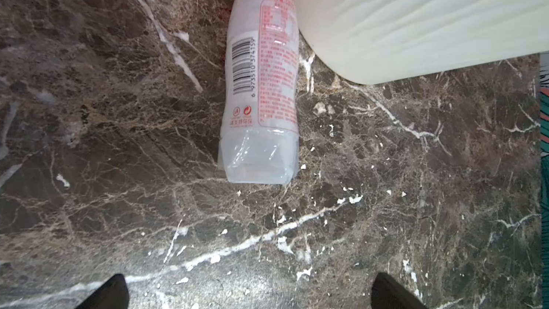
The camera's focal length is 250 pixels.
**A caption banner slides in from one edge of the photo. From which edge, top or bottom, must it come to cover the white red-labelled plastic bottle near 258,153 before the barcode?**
bottom

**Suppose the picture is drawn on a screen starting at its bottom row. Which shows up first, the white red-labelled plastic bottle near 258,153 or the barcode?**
the white red-labelled plastic bottle

